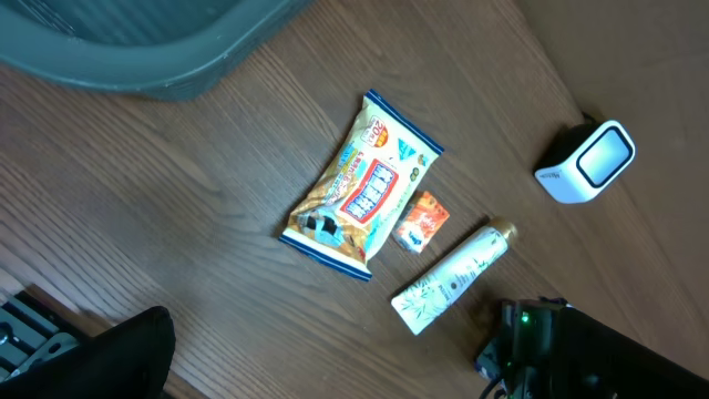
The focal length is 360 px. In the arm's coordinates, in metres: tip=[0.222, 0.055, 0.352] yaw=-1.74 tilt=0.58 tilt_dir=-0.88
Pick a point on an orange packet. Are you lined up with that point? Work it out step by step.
Orange packet: pixel (424, 217)
Going straight down, the gripper lands at: (234, 220)
Offset right in the picture ~ 0.246 m
Offset up in the picture ~ 0.001 m
Picture right, in the arm's axes = (cos(yaw), sin(yaw)) = (cos(-1.74), sin(-1.74)) = (-0.168, -0.986)
Picture up, in the arm's axes = (-sin(yaw), cos(yaw)) = (0.986, -0.168)
Move = offset right * picture right + offset up * picture up = 0.246 * (-0.168, -0.986) + 0.001 * (0.986, -0.168) = (-0.040, -0.243) m
Target = tip + move = (0.222, 0.055) + (-0.040, -0.243) = (0.182, -0.188) m
Length of the move = sqrt((-0.040)**2 + (-0.243)**2) = 0.246 m
Lined up (within 0.02 m)? 0.246 >= 0.02, so no
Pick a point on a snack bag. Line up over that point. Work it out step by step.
Snack bag: pixel (343, 220)
Going straight down, the gripper lands at: (234, 220)
Offset right in the picture ~ 0.132 m
Offset up in the picture ~ -0.001 m
Picture right, in the arm's axes = (cos(yaw), sin(yaw)) = (cos(-1.74), sin(-1.74)) = (-0.168, -0.986)
Picture up, in the arm's axes = (-sin(yaw), cos(yaw)) = (0.986, -0.168)
Move = offset right * picture right + offset up * picture up = 0.132 * (-0.168, -0.986) + (-0.001) * (0.986, -0.168) = (-0.023, -0.130) m
Target = tip + move = (0.222, 0.055) + (-0.023, -0.130) = (0.199, -0.075) m
Length of the move = sqrt((-0.023)**2 + (-0.130)**2) = 0.132 m
Already lined up (within 0.02 m)? 0.132 >= 0.02, so no
